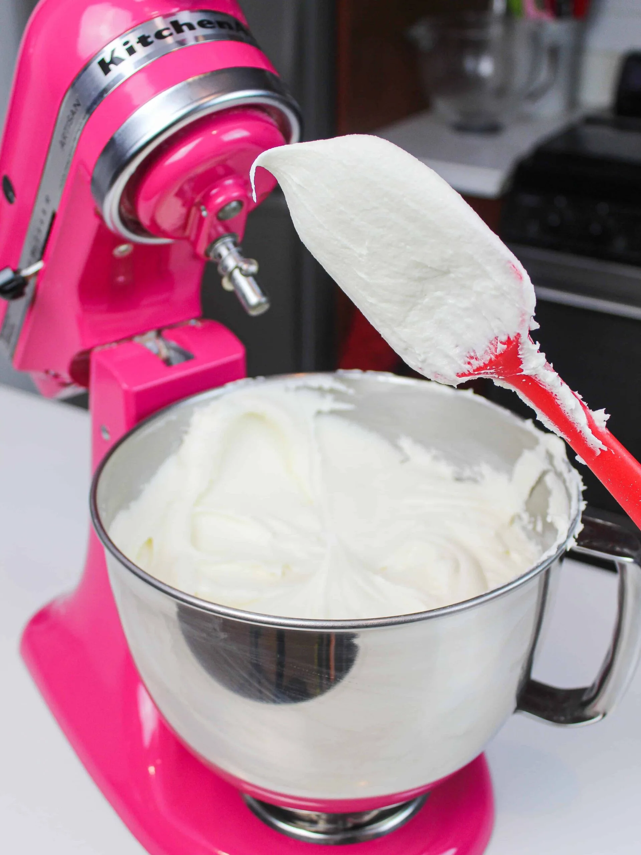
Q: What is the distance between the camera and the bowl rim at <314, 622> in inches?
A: About 20.4in
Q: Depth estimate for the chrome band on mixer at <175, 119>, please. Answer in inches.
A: About 23.8in
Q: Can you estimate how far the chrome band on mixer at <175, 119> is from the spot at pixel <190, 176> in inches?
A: About 1.2in
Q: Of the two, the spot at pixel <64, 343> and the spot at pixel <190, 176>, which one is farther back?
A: The spot at pixel <64, 343>
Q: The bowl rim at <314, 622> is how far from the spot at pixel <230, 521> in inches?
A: About 7.6in
